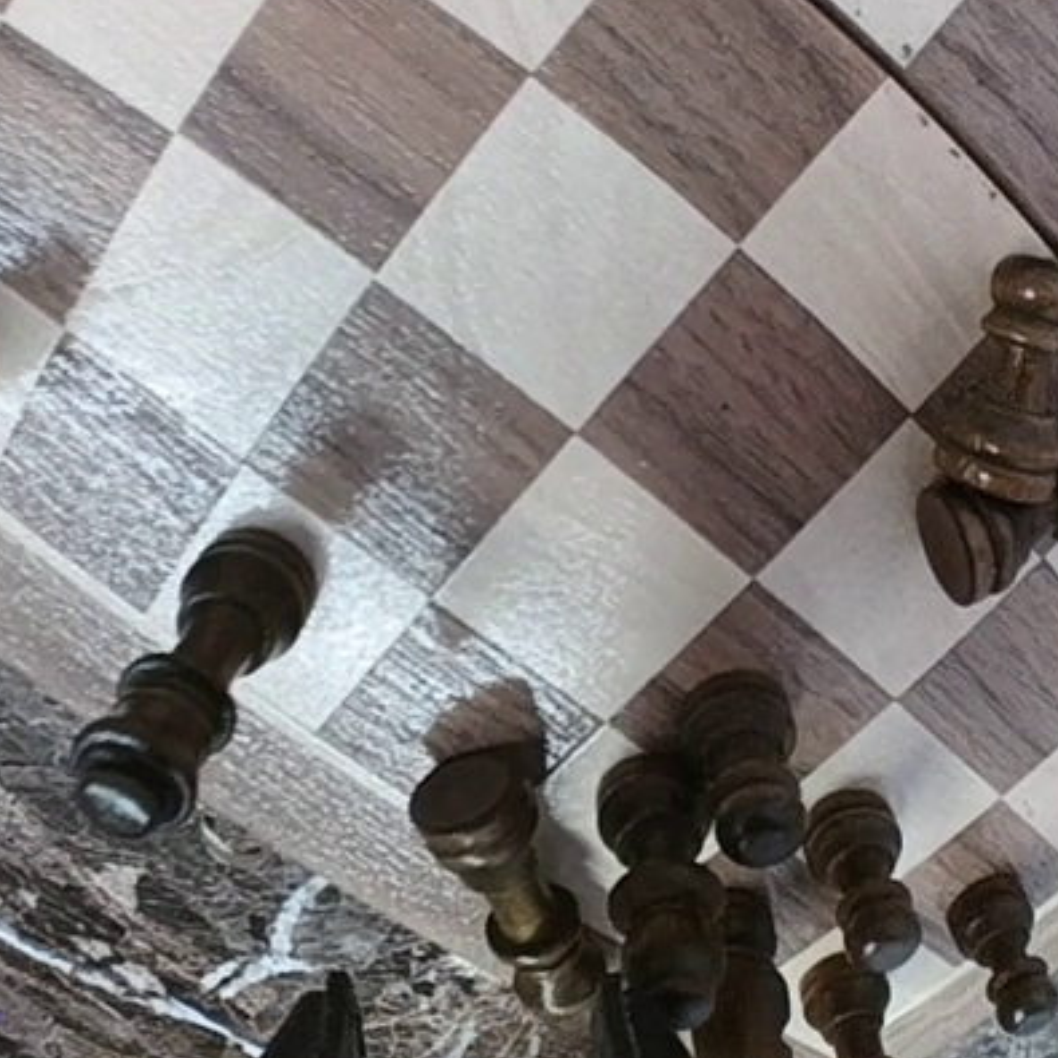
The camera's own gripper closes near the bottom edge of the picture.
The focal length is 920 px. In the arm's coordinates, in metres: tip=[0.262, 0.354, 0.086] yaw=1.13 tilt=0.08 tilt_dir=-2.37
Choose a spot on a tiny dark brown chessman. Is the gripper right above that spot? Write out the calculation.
Tiny dark brown chessman: pixel (247, 590)
Going straight down, the gripper lands at: (490, 860)
Error right in the image: about -0.031 m
Error up in the image: about 0.037 m
Image right, in the arm's axes = (cos(yaw), sin(yaw)) = (cos(1.13), sin(1.13)) = (0.427, 0.904)
Image up, in the arm's axes = (-sin(yaw), cos(yaw)) = (-0.904, 0.427)
Move = error right * image right + error up * image up = -0.031 * (0.427, 0.904) + 0.037 * (-0.904, 0.427) = (-0.047, -0.012) m
Goal = tip + move = (0.262, 0.354) + (-0.047, -0.012) = (0.215, 0.342) m
Distance to move = sqrt((-0.047)^2 + (-0.012)^2) = 0.049 m
Lined up (within 0.02 m)? 0.049 >= 0.02, so no
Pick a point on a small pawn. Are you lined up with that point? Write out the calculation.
Small pawn: pixel (992, 917)
Going straight down, the gripper lands at: (490, 860)
Error right in the image: about 0.083 m
Error up in the image: about -0.022 m
Image right, in the arm's axes = (cos(yaw), sin(yaw)) = (cos(1.13), sin(1.13)) = (0.427, 0.904)
Image up, in the arm's axes = (-sin(yaw), cos(yaw)) = (-0.904, 0.427)
Move = error right * image right + error up * image up = 0.083 * (0.427, 0.904) + (-0.022) * (-0.904, 0.427) = (0.055, 0.066) m
Goal = tip + move = (0.262, 0.354) + (0.055, 0.066) = (0.317, 0.420) m
Distance to move = sqrt(0.055^2 + 0.066^2) = 0.086 m
Lined up (within 0.02 m)? 0.086 >= 0.02, so no
